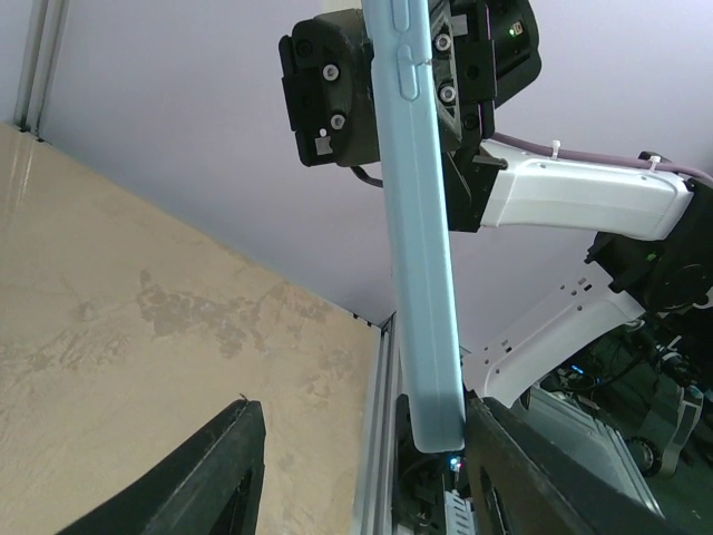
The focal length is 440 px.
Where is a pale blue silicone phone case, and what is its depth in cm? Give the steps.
Pixel: (397, 22)
Opposite edges: (389, 227), (446, 221)
Size in the image = sqrt((446 - 389)^2 + (227 - 221)^2) = 57 px
Physical size ≈ 1.2 cm
Distance from the camera = focal length * physical size / size in the image = 440 * 1.2 / 57 = 9.3 cm
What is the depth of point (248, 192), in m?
0.757
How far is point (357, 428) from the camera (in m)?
0.572
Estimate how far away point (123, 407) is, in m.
0.427
